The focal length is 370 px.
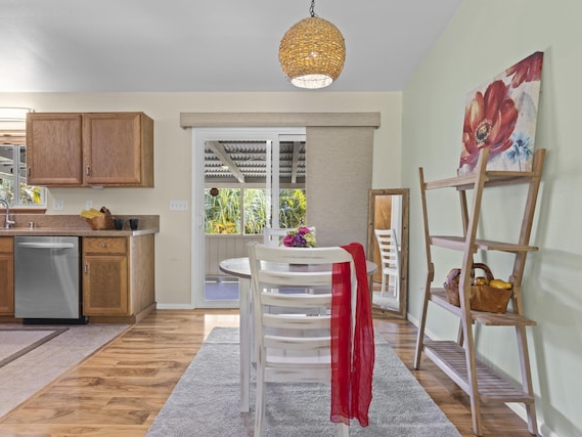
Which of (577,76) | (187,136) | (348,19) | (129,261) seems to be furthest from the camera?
(187,136)

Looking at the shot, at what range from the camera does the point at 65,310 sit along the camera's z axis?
344 centimetres

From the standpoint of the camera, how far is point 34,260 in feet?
11.2

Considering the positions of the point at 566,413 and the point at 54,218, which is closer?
the point at 566,413

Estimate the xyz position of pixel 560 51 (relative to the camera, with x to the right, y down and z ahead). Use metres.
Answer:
(1.19, -0.74, 1.66)

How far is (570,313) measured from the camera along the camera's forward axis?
62.1 inches

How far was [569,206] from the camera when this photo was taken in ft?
5.19

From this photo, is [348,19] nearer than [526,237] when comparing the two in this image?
No

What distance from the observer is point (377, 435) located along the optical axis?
5.78 feet

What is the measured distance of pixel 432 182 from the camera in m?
2.18

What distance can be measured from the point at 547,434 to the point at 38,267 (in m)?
3.93

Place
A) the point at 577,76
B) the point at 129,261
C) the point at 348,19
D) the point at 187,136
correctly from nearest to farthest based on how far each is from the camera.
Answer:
the point at 577,76 → the point at 348,19 → the point at 129,261 → the point at 187,136

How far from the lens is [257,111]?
406 centimetres

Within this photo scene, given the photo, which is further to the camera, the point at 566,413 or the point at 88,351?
the point at 88,351

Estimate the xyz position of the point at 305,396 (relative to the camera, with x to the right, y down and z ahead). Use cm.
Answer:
(8, 101, 213)

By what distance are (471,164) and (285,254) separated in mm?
1470

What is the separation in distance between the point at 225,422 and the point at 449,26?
9.88 ft

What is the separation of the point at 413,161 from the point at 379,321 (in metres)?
1.59

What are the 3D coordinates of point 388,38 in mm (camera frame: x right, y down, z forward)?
(772, -1430, 2976)

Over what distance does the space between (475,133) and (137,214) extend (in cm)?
338

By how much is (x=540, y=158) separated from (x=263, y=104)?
2.92 metres

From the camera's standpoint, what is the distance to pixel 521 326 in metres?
1.73

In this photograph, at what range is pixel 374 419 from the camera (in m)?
1.90
